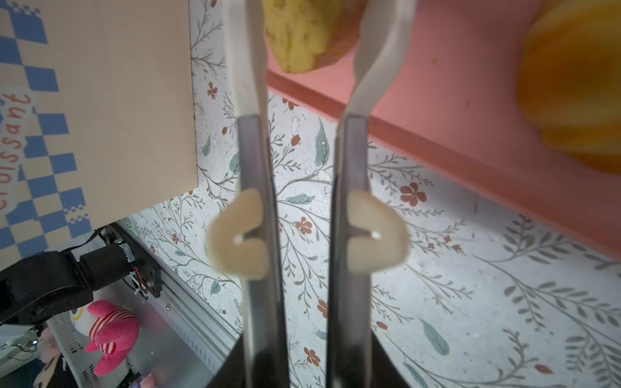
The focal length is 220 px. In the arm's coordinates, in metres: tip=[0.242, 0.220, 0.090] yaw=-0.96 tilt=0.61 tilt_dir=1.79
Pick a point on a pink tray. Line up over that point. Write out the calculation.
Pink tray: at (447, 117)
Spot straight below the gripper: (363, 239)
Offset right in the picture ~ 0.042 m
Offset up in the picture ~ 0.078 m
Picture right, in the arm's axes = (cos(yaw), sin(yaw)) = (cos(-0.96), sin(-0.96)) = (0.574, -0.819)
Picture up, in the arm's axes = (-sin(yaw), cos(yaw)) = (0.819, 0.574)
Move = offset right * picture right + offset up * picture up = 0.042 * (0.574, -0.819) + 0.078 * (0.819, 0.574) = (0.088, 0.010) m
Goal = tip + move = (0.242, 0.220) + (0.088, 0.010) = (0.330, 0.230) m
Distance to move = sqrt(0.088**2 + 0.010**2) = 0.089 m
Lined up before the move (within 0.02 m)? 0.089 >= 0.02, so no
